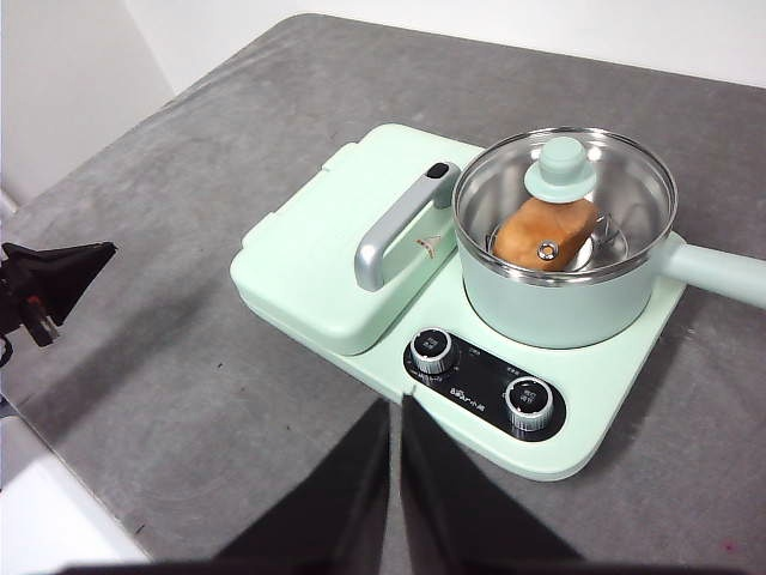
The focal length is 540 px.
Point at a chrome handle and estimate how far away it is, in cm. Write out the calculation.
Location: (401, 223)
Opposite edges: (357, 279), (454, 163)
Apparent size = √((454 − 357)² + (279 − 163)²) = 151 px
Physical size ≈ 13.6 cm
Distance from the camera = focal length × physical size / apparent size = 540 × 13.6 / 151 = 48.6 cm
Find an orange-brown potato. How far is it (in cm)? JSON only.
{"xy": [545, 234], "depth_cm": 38.9}
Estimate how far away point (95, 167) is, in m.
0.82
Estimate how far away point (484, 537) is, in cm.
7.0
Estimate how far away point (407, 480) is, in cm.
11.0
